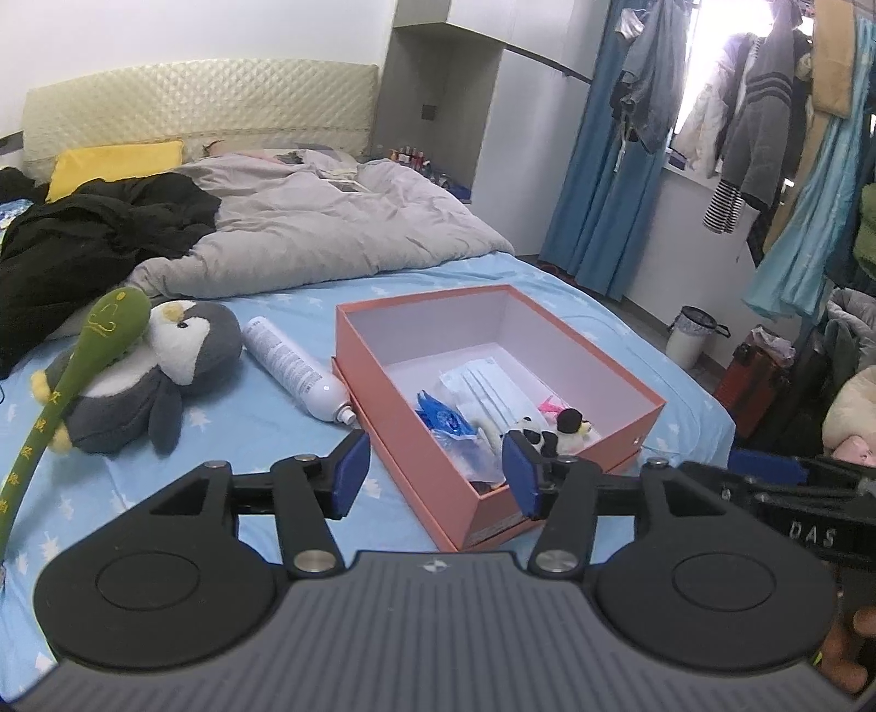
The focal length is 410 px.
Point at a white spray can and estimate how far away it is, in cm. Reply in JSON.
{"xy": [317, 389], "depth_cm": 49.7}
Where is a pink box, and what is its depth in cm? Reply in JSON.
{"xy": [397, 344], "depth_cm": 62.1}
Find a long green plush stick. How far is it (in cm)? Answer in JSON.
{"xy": [116, 320], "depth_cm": 37.2}
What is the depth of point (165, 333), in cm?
43.5
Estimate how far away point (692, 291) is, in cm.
199.1
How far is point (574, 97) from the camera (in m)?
1.98
